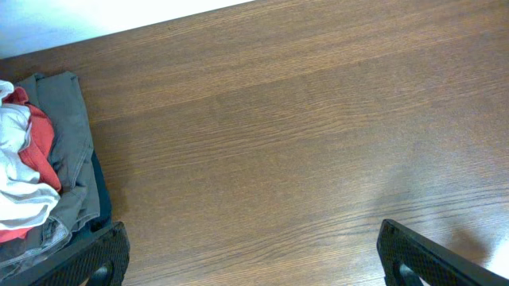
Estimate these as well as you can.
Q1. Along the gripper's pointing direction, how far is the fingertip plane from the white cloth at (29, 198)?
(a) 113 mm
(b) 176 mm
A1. (b) 176 mm

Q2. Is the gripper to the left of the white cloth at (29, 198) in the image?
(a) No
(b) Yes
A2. (a) No

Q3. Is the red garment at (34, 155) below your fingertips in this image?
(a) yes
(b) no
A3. (b) no

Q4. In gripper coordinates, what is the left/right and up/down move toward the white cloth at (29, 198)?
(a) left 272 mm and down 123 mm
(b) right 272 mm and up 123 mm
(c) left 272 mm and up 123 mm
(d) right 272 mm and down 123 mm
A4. (a) left 272 mm and down 123 mm

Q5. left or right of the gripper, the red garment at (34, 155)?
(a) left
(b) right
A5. (a) left

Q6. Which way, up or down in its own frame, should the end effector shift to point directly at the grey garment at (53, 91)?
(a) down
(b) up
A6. (a) down

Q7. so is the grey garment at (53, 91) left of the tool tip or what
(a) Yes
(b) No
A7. (a) Yes

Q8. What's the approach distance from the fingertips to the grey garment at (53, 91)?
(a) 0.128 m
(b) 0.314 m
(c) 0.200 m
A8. (b) 0.314 m

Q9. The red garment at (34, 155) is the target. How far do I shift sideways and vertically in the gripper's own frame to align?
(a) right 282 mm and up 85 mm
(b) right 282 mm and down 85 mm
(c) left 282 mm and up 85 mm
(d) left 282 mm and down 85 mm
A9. (d) left 282 mm and down 85 mm

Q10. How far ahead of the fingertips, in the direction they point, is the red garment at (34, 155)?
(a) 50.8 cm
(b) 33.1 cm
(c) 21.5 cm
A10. (c) 21.5 cm

